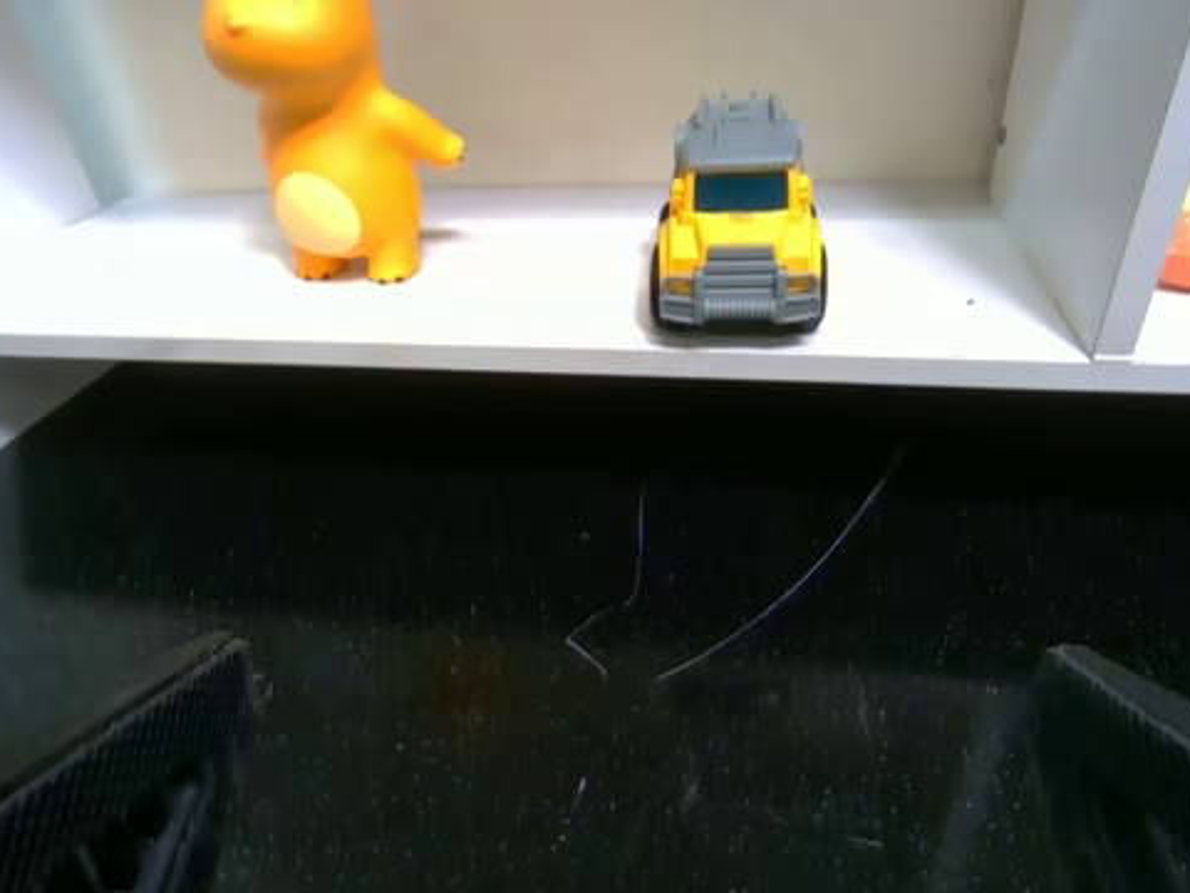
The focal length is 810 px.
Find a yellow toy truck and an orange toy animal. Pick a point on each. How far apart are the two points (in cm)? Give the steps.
Yellow toy truck: at (740, 271), depth ≈ 26.8 cm
Orange toy animal: at (348, 137), depth ≈ 32.6 cm
Difference across the image ≈ 16.3 cm
Depth difference = 32.6 - 26.8 = 5.8 cm
Total distance = √(difference across the image² + depth difference²) = √(16.3² + 5.8²) = 17.3 cm
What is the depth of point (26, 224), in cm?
45.1
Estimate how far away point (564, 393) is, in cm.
45.3
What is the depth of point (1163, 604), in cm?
29.4
